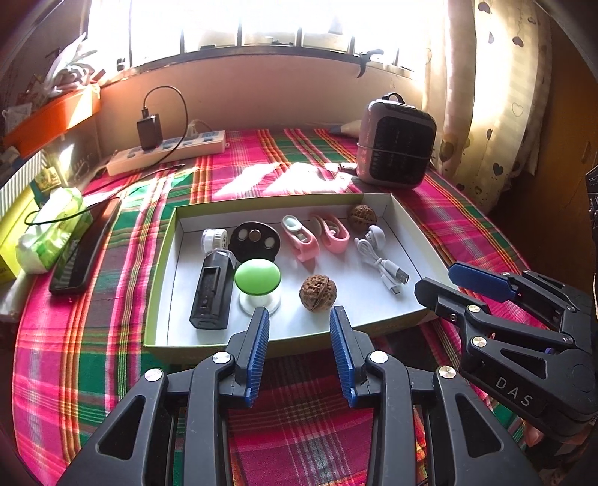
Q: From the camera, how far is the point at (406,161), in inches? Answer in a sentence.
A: The camera sees the point at (406,161) at a depth of 11.8 in.
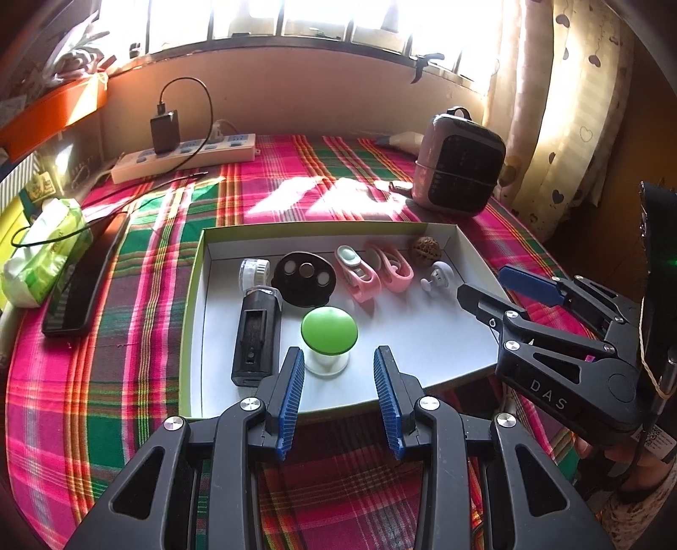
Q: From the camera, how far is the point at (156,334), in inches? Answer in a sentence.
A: The camera sees the point at (156,334) at a depth of 6.2 in.
